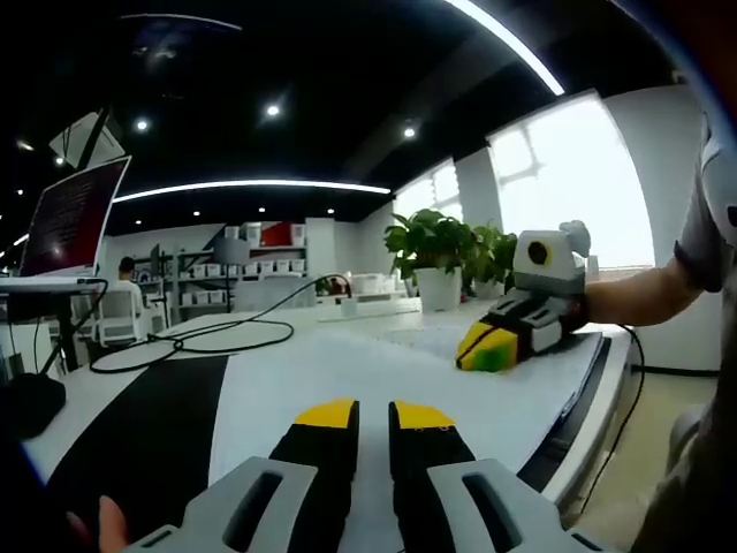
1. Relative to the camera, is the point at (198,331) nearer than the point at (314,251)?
yes
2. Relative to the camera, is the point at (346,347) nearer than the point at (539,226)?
yes
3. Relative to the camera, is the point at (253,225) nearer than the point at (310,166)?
no
